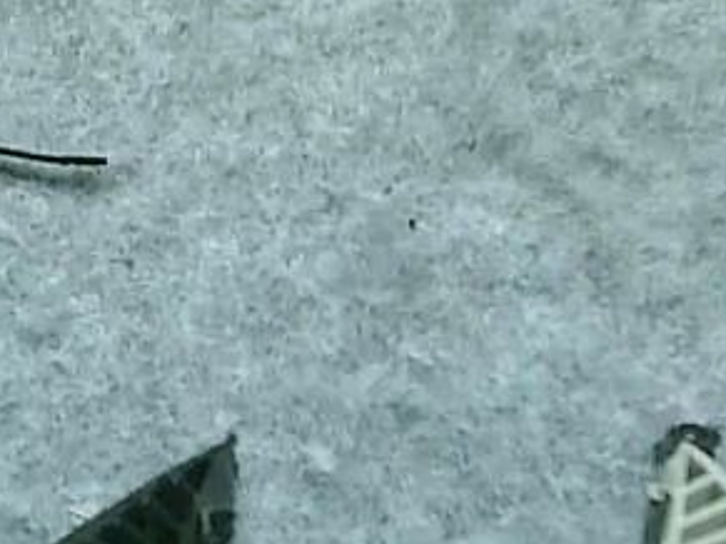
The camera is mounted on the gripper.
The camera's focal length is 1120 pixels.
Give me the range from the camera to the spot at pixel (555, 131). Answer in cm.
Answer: roughly 17.2cm
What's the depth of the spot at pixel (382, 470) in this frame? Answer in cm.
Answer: roughly 16.5cm
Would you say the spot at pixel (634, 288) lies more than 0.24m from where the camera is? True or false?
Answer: false
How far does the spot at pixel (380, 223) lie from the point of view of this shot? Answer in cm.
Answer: roughly 17.1cm
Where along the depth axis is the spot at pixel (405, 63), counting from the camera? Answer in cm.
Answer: roughly 17.4cm
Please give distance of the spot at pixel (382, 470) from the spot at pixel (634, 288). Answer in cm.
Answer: roughly 4.5cm
